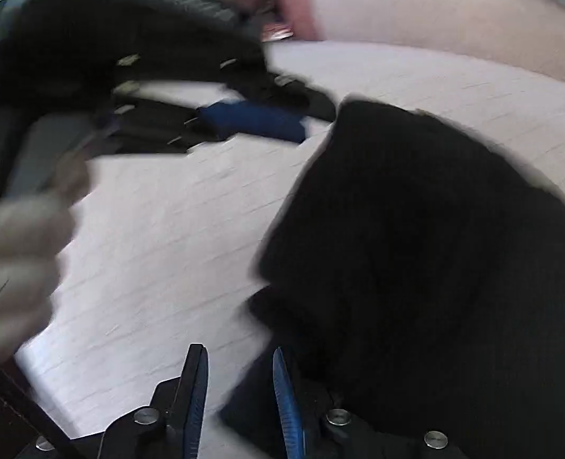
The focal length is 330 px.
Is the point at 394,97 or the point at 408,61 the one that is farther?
the point at 408,61

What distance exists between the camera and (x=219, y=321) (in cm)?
18.0

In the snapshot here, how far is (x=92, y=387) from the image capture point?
16.0cm

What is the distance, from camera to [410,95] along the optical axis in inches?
12.93

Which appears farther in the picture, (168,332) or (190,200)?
(190,200)

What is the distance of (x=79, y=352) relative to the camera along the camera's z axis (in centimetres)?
18.0

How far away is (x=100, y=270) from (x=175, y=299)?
8.6 cm

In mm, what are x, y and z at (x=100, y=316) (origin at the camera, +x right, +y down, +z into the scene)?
(-128, 60, 198)

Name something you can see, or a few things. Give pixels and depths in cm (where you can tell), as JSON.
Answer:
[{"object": "quilted pale cushion", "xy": [157, 233], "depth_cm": 24.9}, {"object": "dark pants", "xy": [443, 275]}]

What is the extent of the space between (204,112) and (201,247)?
0.387 ft

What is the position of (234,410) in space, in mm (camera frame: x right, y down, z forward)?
(-22, 87, 140)

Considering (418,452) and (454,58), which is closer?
(418,452)

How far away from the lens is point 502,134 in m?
0.255

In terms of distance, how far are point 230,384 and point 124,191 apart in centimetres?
24.6

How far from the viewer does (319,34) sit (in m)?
0.562

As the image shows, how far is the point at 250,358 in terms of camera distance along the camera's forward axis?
0.160m

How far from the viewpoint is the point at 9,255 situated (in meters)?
0.076

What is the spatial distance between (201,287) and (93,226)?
161 mm
